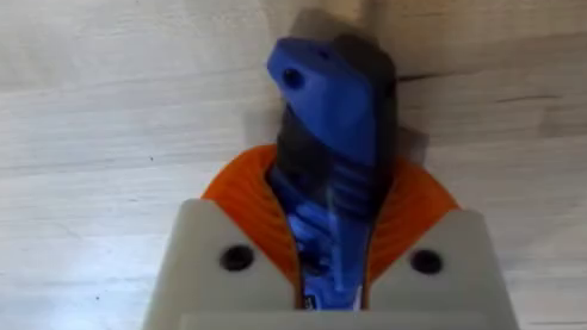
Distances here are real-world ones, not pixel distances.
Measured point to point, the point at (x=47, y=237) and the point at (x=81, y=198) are 4.6 centimeters apart.
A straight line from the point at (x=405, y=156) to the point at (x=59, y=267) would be 22.0 centimeters long.
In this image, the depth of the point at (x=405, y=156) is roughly 19.5 centimeters.
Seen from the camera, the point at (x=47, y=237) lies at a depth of 26.1 centimeters.
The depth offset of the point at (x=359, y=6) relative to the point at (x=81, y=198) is -8.0 centimeters.
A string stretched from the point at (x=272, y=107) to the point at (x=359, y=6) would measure 5.6 centimeters.
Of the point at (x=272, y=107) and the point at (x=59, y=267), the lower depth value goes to the point at (x=272, y=107).
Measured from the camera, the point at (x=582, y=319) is 25.1 centimeters away.
